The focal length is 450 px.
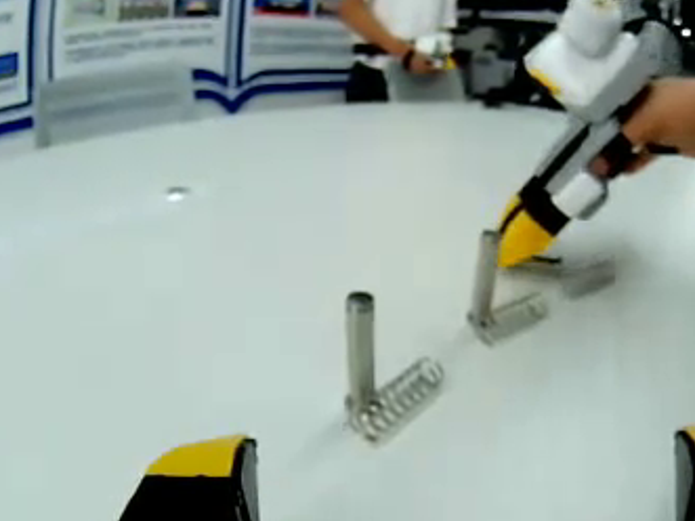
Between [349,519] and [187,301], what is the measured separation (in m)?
0.19

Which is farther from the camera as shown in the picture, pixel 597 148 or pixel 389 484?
pixel 597 148

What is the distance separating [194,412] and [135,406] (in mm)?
33

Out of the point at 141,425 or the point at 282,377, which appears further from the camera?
the point at 282,377

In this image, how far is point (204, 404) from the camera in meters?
0.20

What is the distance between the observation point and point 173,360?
22.9 centimetres

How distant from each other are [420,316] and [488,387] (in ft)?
0.23

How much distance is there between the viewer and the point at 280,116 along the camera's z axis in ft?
3.49

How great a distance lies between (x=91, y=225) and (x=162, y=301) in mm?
194

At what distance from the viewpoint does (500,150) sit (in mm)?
742

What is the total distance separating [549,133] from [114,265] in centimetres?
98.5

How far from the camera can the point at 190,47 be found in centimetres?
195.0

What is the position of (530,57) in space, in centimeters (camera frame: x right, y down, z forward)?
(11.9, -13.9, 26.1)

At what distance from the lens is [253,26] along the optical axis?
6.912 feet

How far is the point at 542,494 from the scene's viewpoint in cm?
14.5

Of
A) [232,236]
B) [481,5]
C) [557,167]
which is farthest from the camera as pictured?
[481,5]

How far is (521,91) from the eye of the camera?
2.04 meters

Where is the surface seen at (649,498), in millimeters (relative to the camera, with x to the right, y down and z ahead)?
(113, 101, 130)

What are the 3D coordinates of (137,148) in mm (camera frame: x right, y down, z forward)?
(-400, -194, 746)

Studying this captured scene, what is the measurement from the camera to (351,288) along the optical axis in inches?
11.84

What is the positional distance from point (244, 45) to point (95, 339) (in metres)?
2.25

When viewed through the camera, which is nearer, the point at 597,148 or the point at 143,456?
the point at 143,456

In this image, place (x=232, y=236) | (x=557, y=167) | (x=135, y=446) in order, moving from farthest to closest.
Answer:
(x=232, y=236) > (x=557, y=167) > (x=135, y=446)
